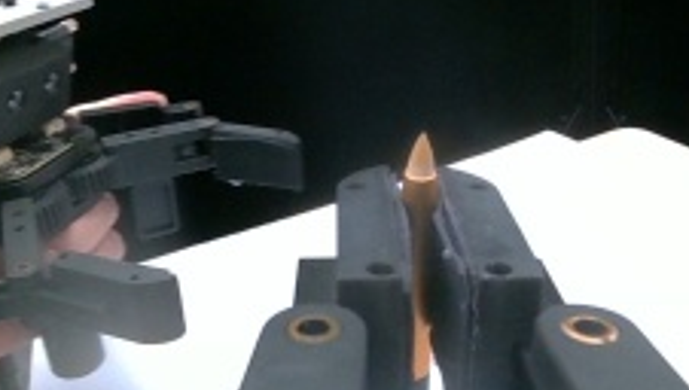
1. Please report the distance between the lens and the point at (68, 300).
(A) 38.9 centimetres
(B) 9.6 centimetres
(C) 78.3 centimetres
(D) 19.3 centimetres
(D) 19.3 centimetres
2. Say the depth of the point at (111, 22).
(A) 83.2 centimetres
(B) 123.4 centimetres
(B) 123.4 centimetres
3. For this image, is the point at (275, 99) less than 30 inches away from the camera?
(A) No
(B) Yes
(A) No
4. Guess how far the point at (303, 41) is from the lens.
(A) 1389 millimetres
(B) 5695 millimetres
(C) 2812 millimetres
(A) 1389 millimetres
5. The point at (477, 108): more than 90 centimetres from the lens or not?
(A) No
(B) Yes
(B) Yes
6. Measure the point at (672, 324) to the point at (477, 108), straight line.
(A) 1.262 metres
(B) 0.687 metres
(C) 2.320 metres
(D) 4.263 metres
(A) 1.262 metres
